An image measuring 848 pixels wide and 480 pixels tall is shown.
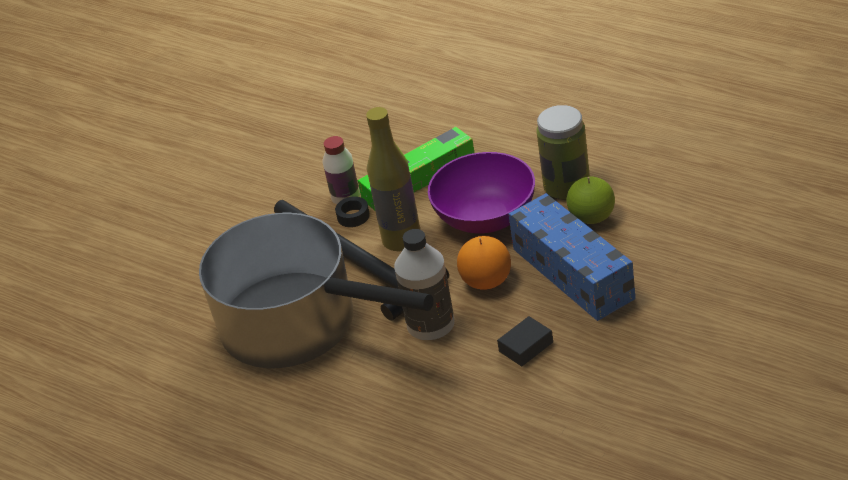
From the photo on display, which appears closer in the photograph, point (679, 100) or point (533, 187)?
point (533, 187)

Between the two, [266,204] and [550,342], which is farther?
[266,204]

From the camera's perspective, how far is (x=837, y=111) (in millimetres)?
2552

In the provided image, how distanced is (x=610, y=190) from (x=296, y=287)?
47.6 centimetres

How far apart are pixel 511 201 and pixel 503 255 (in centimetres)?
18.4

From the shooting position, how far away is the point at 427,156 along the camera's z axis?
254.6 cm

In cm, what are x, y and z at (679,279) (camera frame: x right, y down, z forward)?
(35.6, 5.5, 232.0)

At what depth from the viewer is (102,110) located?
2.838 m

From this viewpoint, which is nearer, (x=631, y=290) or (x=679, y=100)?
(x=631, y=290)

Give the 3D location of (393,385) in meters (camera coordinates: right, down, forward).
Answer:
(-0.041, 0.196, 2.244)

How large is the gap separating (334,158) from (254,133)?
10.69 inches

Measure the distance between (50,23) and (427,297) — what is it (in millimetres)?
1248

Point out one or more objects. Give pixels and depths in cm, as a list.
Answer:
- box (572, 256): 228.2 cm

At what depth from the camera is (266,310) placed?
2226mm

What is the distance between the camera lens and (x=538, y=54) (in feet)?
9.118

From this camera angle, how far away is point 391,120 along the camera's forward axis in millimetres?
2698

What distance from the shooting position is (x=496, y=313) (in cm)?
232.1

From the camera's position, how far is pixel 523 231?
2.355m
